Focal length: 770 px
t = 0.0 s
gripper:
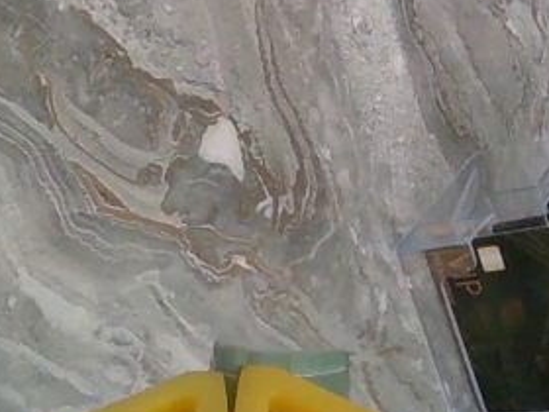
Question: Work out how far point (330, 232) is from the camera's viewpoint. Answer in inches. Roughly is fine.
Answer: 11 inches

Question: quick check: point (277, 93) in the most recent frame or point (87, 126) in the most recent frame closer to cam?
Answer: point (87, 126) in the most recent frame

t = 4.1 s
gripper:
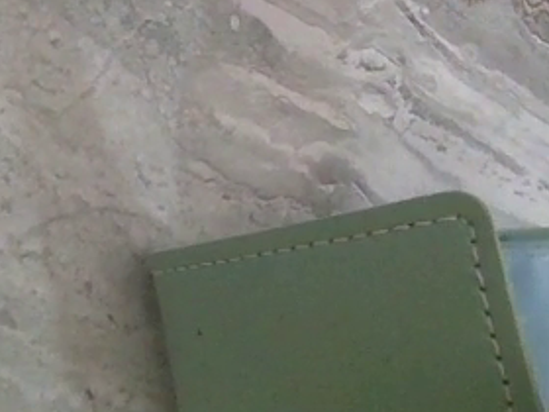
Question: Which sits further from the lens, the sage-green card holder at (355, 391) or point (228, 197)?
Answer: point (228, 197)

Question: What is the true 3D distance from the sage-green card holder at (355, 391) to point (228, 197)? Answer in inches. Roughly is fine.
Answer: 2 inches

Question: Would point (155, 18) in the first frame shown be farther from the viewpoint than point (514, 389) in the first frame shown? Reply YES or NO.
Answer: NO

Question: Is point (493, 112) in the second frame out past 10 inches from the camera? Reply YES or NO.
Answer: NO

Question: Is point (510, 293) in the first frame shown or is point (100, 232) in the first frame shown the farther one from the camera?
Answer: point (510, 293) in the first frame shown

